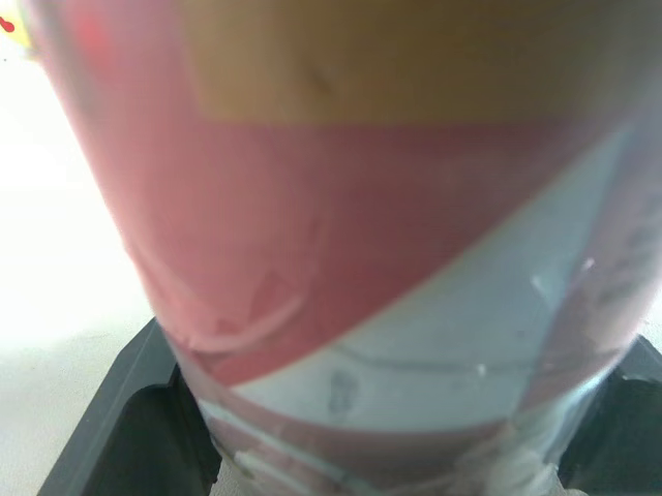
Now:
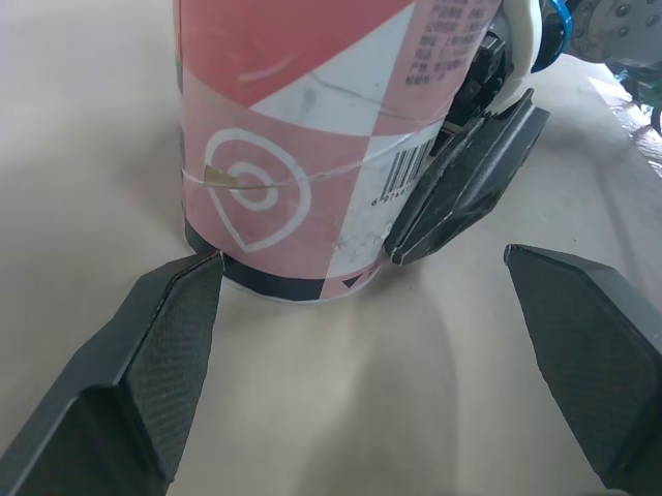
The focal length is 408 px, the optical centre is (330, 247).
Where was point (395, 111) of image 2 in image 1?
moved
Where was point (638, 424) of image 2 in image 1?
on the gripper
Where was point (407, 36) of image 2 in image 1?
moved
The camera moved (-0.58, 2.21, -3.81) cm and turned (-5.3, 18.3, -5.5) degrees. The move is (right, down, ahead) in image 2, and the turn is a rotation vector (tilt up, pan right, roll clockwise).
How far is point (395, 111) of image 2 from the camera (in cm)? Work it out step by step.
Match in image 1: it moved, so can't triangulate
Depth by eye ≈ 7.5 cm
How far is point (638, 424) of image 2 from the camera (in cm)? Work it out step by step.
Match in image 1: it moves with the camera, so can't triangulate
Depth by eye ≈ 6.0 cm
